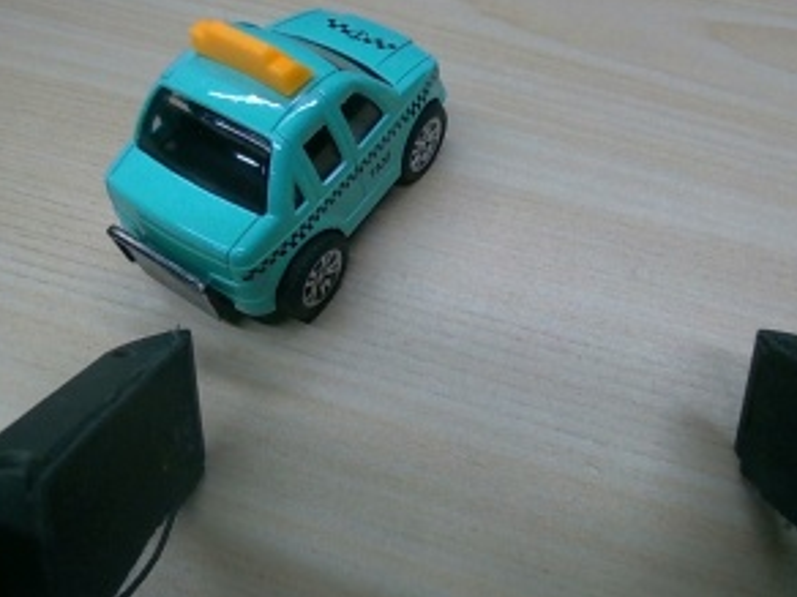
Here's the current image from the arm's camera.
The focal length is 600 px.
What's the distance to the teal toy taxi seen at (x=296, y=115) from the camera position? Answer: 3.5 inches
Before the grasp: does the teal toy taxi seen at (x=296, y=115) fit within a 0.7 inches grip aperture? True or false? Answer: False
